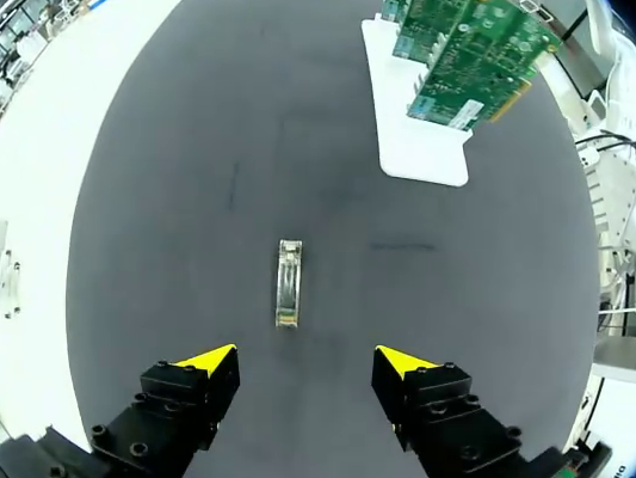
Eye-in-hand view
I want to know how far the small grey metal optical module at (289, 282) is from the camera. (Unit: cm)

16.4 centimeters

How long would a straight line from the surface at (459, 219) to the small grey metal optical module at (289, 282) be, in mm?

144 millimeters

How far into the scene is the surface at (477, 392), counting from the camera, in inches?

6.1 inches

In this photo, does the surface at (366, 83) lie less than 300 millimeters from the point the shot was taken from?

yes

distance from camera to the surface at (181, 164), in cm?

18.0 centimeters

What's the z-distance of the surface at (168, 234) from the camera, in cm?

16.8 centimeters

